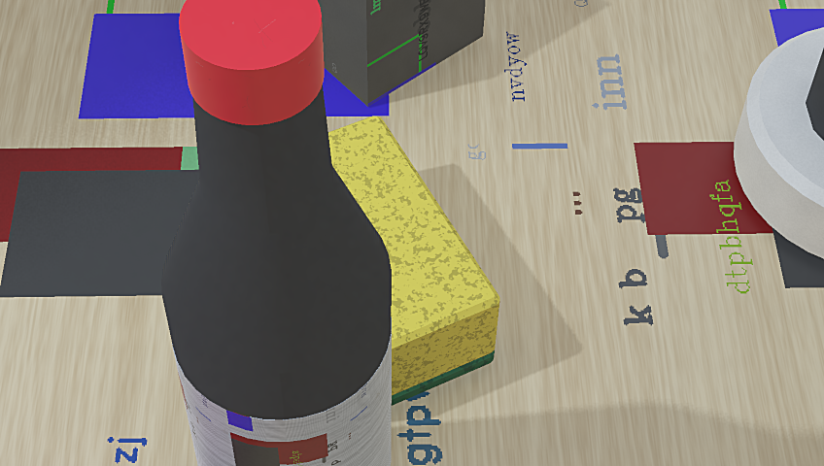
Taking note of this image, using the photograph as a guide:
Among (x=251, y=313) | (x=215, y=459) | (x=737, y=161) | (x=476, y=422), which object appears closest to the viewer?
(x=251, y=313)

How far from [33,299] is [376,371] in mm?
201

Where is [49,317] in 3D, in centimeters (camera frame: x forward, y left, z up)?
(54.0, 13.3, -3.1)

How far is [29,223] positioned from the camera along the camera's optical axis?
0.567m

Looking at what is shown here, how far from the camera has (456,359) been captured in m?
0.516

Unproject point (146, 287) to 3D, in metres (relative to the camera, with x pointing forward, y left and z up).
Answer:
(0.549, 0.099, -0.021)

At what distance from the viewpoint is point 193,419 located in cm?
41.0

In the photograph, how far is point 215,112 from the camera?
0.314 metres

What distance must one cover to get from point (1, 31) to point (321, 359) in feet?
1.070

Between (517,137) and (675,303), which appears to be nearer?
(675,303)

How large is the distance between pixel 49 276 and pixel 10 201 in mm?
41

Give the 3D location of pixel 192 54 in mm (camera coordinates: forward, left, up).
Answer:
(305, 45, 37)

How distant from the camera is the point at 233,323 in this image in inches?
14.13

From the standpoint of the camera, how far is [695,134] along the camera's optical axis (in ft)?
1.965

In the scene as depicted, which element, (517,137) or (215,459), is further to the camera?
(517,137)

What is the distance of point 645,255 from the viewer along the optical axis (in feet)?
1.841

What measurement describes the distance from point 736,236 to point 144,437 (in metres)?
0.236

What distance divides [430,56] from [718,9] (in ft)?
0.434

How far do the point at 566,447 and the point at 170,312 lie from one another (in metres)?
0.186

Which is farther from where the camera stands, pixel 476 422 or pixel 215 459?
pixel 476 422

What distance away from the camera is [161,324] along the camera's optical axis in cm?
53.9

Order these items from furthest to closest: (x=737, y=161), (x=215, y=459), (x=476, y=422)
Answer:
(x=737, y=161), (x=476, y=422), (x=215, y=459)

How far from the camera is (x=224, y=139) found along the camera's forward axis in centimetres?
32.1
